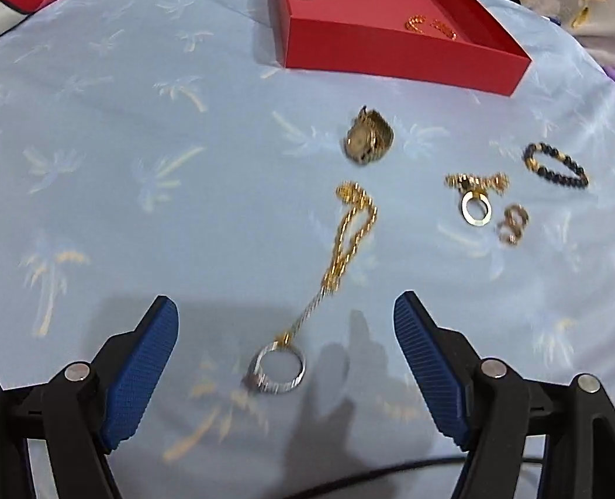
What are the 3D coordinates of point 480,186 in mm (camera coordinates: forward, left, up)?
(217, -116, 39)

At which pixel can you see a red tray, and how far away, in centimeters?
(400,59), 26.2 centimeters

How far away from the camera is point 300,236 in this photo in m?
0.177

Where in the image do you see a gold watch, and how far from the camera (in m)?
(368, 141), 0.199 m

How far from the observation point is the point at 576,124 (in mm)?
304

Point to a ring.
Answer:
[259, 380]

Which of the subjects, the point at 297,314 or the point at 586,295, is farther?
the point at 586,295

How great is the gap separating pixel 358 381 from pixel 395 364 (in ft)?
0.060

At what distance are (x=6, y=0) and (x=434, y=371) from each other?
52.8cm

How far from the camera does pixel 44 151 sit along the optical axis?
17.9 centimetres

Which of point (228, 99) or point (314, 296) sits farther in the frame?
point (228, 99)

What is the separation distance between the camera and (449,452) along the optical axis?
12.7cm

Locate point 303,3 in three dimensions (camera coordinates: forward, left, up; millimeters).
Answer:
(333, 0, 272)

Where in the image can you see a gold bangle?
(429, 27)

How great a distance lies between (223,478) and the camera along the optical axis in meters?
0.113

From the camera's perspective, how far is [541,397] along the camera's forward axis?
0.070m

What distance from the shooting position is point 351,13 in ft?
1.095

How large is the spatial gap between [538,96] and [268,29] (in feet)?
1.013

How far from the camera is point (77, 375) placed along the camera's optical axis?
68mm

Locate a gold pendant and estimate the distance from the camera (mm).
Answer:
(476, 196), 209 mm

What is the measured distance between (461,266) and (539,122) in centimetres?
22.7

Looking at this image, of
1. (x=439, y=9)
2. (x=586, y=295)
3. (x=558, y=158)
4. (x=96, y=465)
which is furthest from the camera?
(x=439, y=9)

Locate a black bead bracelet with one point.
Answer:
[555,167]
